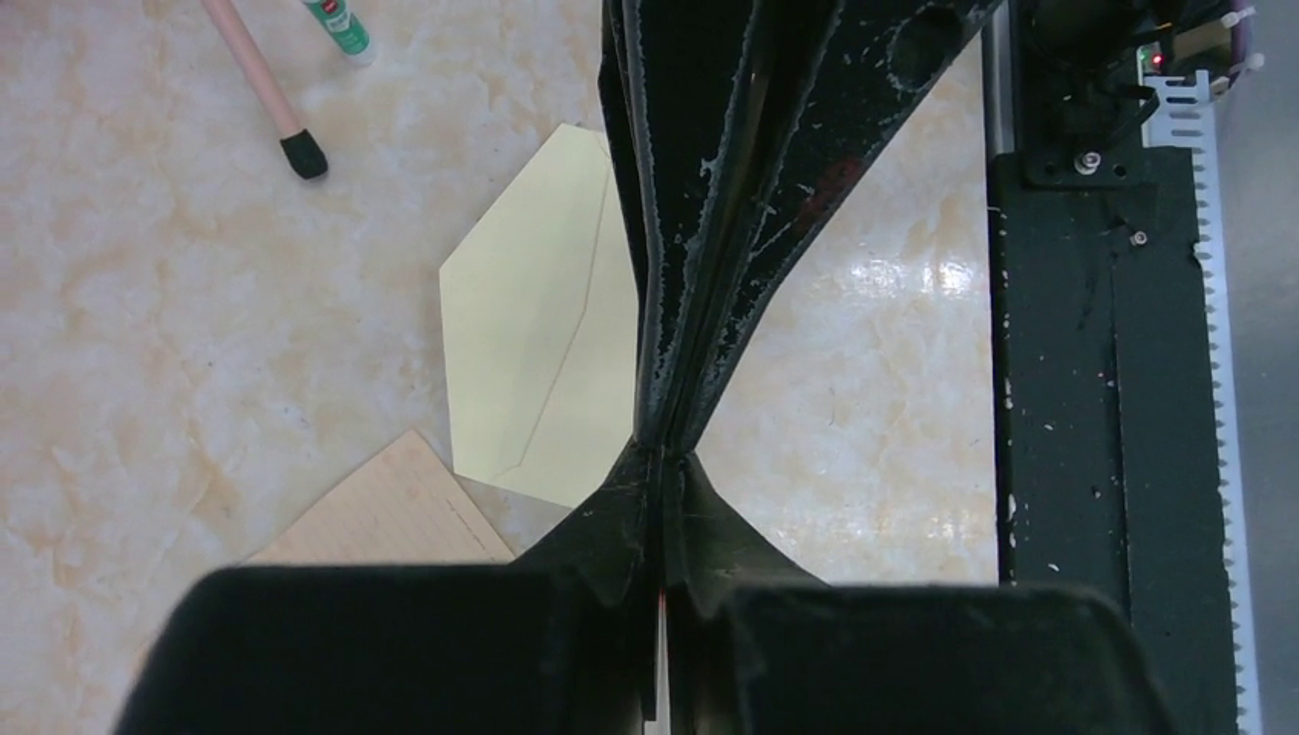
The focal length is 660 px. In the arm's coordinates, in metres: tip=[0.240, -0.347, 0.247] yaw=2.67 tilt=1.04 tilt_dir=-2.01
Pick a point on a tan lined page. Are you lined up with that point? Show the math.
Tan lined page: pixel (399, 516)
Where the gripper would land if it went straight down: (681, 470)
Offset right in the image ≈ -0.159 m
Offset up in the image ≈ -0.027 m
Image right, in the arm's axes = (cos(yaw), sin(yaw)) = (cos(2.67), sin(2.67)) = (-0.891, 0.454)
Image up, in the arm's axes = (-sin(yaw), cos(yaw)) = (-0.454, -0.891)
Move = offset right · image right + offset up · image up = -0.159 · (-0.891, 0.454) + (-0.027) · (-0.454, -0.891) = (0.154, -0.048) m
Goal = tip + move = (0.240, -0.347) + (0.154, -0.048) = (0.394, -0.395) m
Length of the move = √(0.154² + (-0.048)²) = 0.161 m
Lined up (within 0.02 m)? 0.161 ≥ 0.02, so no
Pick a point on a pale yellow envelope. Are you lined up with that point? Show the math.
Pale yellow envelope: pixel (538, 287)
Where the gripper would land if it went straight down: (681, 470)
Offset right in the image ≈ -0.084 m
Offset up in the image ≈ 0.106 m
Image right, in the arm's axes = (cos(yaw), sin(yaw)) = (cos(2.67), sin(2.67)) = (-0.891, 0.454)
Image up, in the arm's axes = (-sin(yaw), cos(yaw)) = (-0.454, -0.891)
Move = offset right · image right + offset up · image up = -0.084 · (-0.891, 0.454) + 0.106 · (-0.454, -0.891) = (0.027, -0.133) m
Goal = tip + move = (0.240, -0.347) + (0.027, -0.133) = (0.267, -0.480) m
Length of the move = √(0.027² + (-0.133)²) = 0.136 m
Lined up (within 0.02 m)? 0.136 ≥ 0.02, so no
